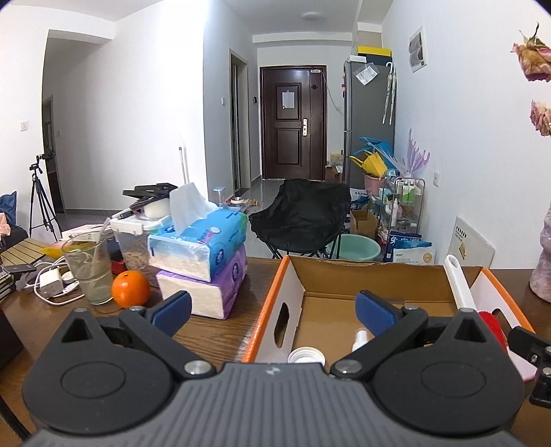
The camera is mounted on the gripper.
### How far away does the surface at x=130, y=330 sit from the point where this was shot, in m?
0.074

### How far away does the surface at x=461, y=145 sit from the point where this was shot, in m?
1.108

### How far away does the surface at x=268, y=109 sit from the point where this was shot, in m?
4.243

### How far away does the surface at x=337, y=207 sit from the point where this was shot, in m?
1.524

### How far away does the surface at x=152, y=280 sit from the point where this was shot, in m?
0.397

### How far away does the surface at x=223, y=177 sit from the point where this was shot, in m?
3.084

